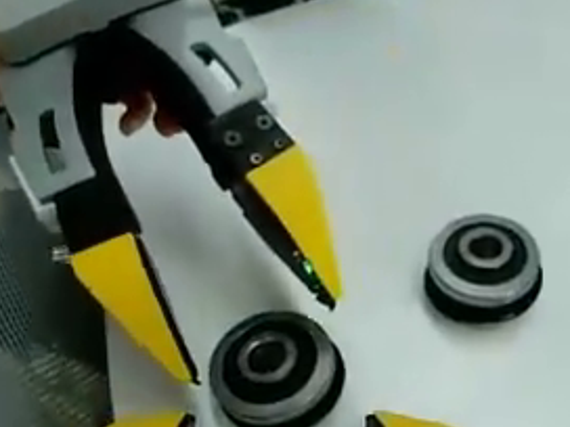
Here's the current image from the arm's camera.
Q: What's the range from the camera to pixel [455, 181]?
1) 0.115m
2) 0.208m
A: 2
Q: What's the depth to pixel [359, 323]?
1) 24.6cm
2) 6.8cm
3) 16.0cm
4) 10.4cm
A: 3
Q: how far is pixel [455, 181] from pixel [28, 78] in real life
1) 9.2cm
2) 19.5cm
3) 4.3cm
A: 2
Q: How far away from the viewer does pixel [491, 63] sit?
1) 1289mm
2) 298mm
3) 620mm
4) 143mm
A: 2
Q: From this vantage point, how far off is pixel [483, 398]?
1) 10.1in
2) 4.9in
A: 2
